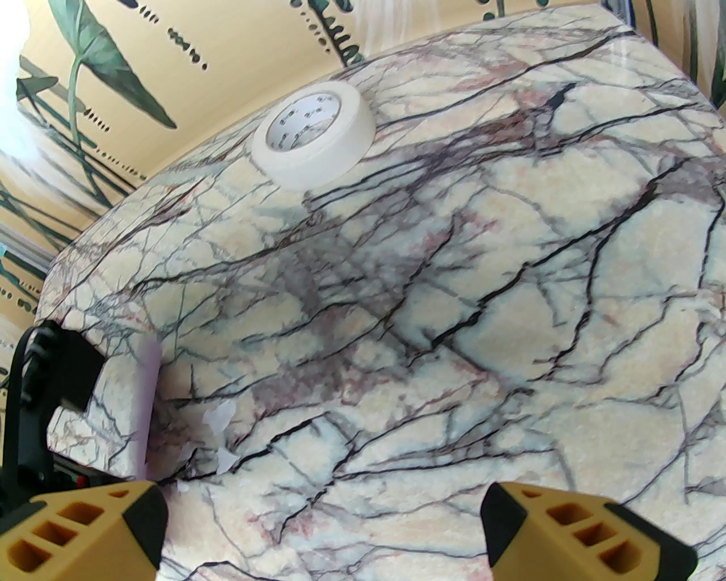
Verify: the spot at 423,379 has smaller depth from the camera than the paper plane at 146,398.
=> yes
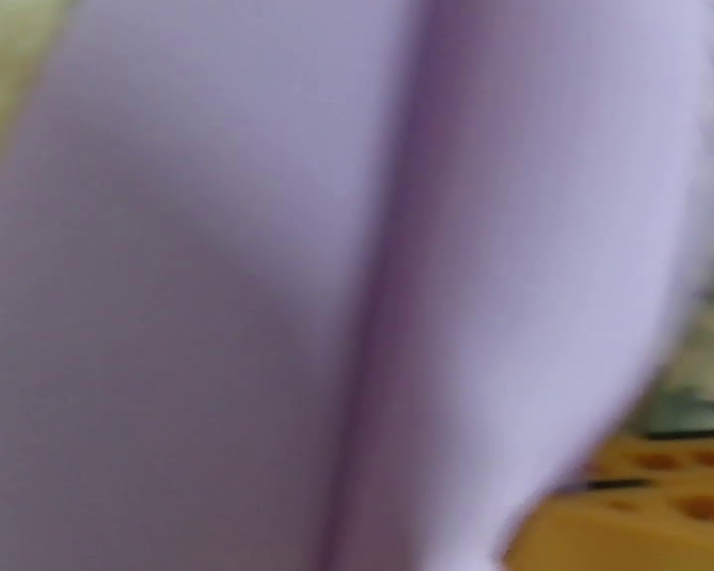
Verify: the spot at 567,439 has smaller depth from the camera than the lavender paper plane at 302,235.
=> no
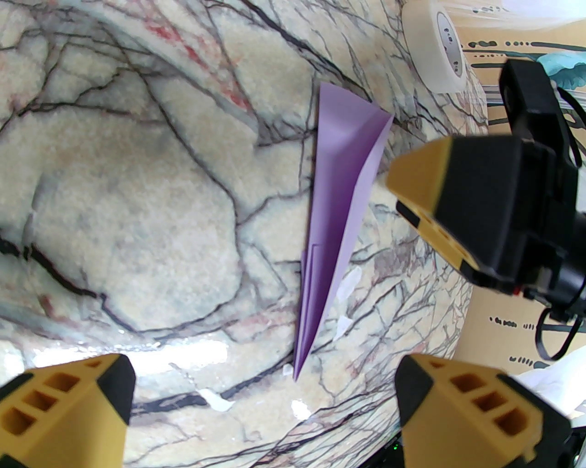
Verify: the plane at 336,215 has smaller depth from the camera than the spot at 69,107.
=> no
